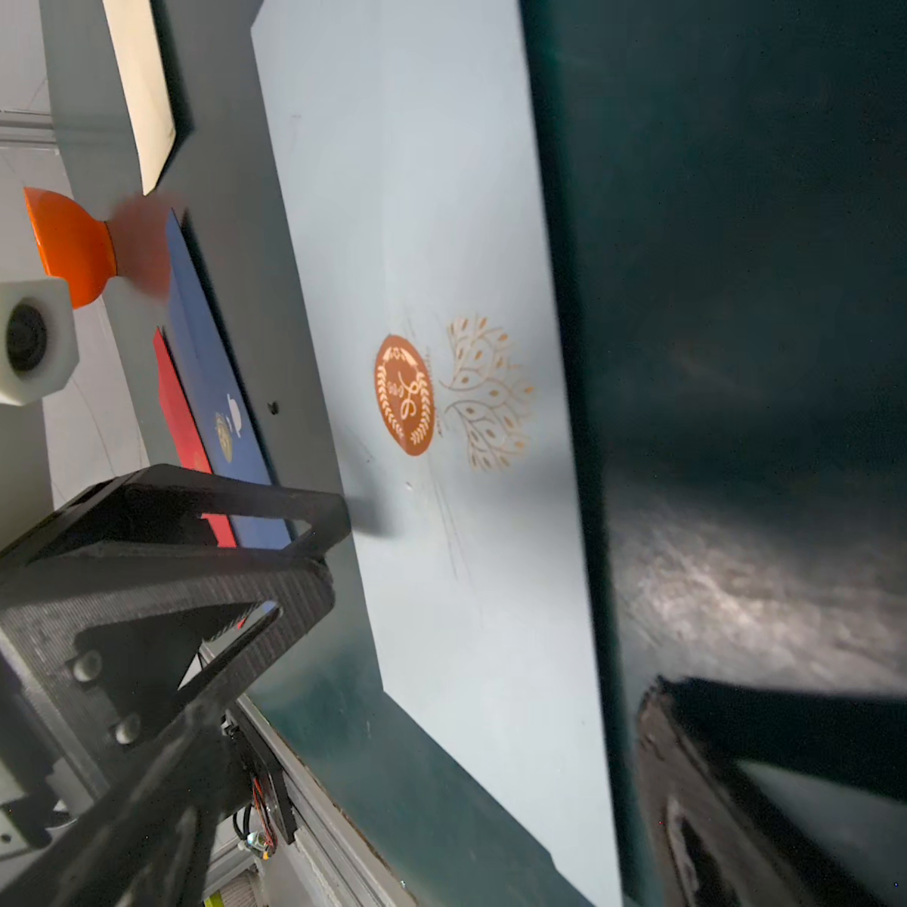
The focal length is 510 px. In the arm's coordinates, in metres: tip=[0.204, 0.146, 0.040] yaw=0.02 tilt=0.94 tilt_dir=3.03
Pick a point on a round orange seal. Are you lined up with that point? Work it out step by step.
Round orange seal: pixel (401, 373)
Where the gripper would land if lowered vertically: (551, 651)
Offset right in the image ≈ -0.054 m
Offset up in the image ≈ 0.050 m
Image right, in the arm's axes = (cos(yaw), sin(yaw)) = (cos(0.02), sin(0.02)) = (1.000, 0.020)
Image up, in the arm's axes = (-sin(yaw), cos(yaw)) = (-0.020, 1.000)
Move = offset right × image right + offset up × image up = -0.054 × (1.000, 0.020) + 0.050 × (-0.020, 1.000) = (-0.055, 0.049) m
Goal = tip + move = (0.204, 0.146) + (-0.055, 0.049) = (0.149, 0.195) m
Distance to move = √((-0.055)² + 0.049²) = 0.074 m
Lined up (within 0.02 m)? 0.074 ≥ 0.02, so no
